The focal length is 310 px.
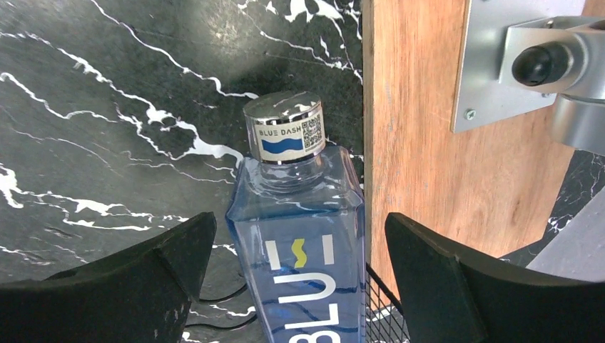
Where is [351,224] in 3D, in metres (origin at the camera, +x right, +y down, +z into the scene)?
(0.021, 0.021, 0.133)

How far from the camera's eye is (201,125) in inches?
6.91

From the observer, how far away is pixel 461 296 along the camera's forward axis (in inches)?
3.03

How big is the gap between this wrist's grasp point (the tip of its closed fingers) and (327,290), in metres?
0.041

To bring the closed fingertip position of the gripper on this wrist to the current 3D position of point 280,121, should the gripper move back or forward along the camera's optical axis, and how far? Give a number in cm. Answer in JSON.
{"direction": "back", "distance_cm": 2.9}

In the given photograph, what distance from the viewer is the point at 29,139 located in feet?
0.493

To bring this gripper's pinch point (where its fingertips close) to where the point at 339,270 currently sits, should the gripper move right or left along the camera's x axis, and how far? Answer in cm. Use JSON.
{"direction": "right", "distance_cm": 1.9}

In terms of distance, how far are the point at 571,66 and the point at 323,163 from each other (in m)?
0.148

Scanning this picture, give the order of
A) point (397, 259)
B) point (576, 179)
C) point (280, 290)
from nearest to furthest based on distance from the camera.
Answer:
point (397, 259) < point (280, 290) < point (576, 179)

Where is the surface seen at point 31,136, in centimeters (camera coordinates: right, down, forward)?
(-13.3, -1.9, 15.0)

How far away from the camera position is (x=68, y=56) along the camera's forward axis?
0.141 m

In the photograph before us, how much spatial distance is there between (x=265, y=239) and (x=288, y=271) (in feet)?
0.072

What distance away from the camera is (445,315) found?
8.5 cm

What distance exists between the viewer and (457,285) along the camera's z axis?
3.09 inches

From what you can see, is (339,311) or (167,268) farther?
(339,311)

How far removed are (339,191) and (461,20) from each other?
0.459 ft

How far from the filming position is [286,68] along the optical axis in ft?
0.583

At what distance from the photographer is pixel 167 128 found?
6.71 inches

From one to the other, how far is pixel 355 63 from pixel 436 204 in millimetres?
139

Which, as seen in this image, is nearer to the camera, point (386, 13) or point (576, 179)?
point (386, 13)

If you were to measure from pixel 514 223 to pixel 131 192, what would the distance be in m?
0.345

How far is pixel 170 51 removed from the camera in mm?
154

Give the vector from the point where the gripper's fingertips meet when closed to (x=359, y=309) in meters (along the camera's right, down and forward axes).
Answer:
(0.033, 0.055, 0.021)

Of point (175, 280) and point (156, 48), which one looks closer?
point (175, 280)

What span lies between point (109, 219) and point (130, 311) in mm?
129

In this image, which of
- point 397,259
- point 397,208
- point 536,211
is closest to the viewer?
point 397,259

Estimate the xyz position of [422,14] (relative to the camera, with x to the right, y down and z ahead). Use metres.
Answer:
(0.069, -0.092, 0.176)
